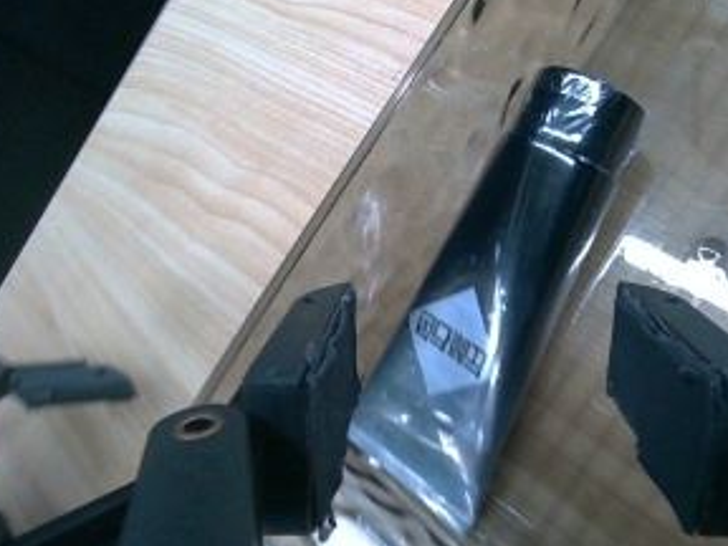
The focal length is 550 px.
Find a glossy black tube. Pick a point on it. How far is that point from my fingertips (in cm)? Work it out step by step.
Where the fingertips would meet: pixel (479, 335), depth ≈ 11.2 cm
Glossy black tube: pixel (443, 393), depth ≈ 17.6 cm
Forward = object depth − fingertip depth = 17.6 − 11.2 = 6.4 cm
Right of the fingertips ≈ -0.6 cm
Down from the fingertips ≈ 2.3 cm
Distance = √(forward² + right² + down²) = √(6.4² + (-0.6)² + 2.3²) = 6.8 cm
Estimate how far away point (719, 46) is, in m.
0.183
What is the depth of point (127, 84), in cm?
32.0
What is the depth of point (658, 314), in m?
0.089
